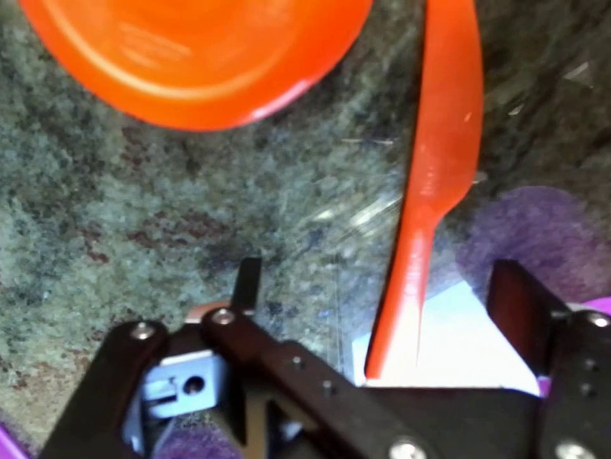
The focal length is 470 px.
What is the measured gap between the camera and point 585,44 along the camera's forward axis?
14.9 cm

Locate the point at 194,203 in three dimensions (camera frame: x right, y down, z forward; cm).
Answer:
(-4.3, -1.0, 17.8)

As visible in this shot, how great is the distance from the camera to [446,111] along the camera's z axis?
0.159 meters

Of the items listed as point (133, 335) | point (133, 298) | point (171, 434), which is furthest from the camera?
point (171, 434)

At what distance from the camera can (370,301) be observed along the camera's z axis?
0.645ft

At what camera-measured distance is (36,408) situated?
233mm

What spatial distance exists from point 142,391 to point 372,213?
0.362 ft

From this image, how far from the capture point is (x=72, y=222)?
0.184m

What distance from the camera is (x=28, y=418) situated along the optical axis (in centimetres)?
23.7

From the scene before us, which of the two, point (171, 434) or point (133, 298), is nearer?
point (133, 298)

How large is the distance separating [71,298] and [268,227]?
0.095 metres

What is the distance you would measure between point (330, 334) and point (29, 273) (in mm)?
132

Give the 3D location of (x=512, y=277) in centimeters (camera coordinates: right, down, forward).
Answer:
(6.4, 1.5, 14.7)

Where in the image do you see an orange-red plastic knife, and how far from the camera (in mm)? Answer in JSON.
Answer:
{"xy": [445, 141], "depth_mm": 164}

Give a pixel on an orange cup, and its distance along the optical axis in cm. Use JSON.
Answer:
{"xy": [194, 57], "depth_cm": 7.4}

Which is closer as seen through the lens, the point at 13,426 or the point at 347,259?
the point at 347,259

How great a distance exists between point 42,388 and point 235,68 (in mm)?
220

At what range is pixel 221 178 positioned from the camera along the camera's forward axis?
0.173m

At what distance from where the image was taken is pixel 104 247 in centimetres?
18.9
